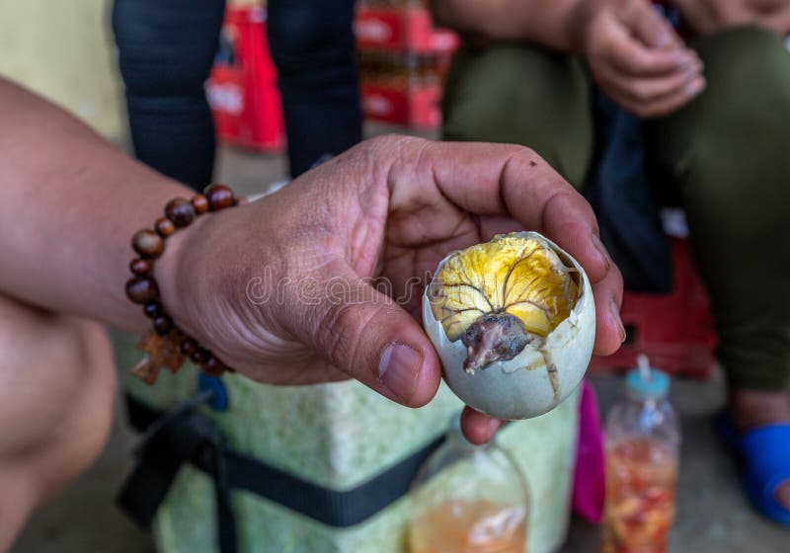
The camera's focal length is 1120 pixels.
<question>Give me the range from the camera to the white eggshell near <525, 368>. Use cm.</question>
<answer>roughly 32.8 cm</answer>
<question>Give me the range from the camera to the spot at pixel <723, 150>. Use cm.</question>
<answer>roughly 59.4 cm</answer>
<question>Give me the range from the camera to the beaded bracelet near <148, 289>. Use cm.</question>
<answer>roughly 40.5 cm</answer>
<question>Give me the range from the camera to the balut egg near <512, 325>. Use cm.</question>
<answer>roughly 32.7 cm</answer>
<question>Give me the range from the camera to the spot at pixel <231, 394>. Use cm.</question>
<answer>roughly 48.8 cm</answer>
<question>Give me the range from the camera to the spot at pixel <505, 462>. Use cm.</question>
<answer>roughly 53.0 cm</answer>
